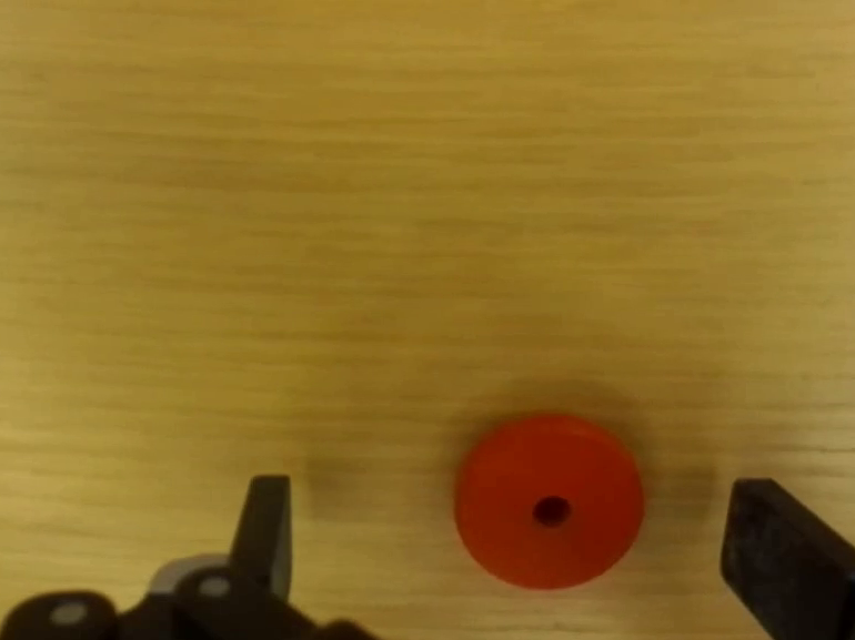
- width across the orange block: 3.7 centimetres.
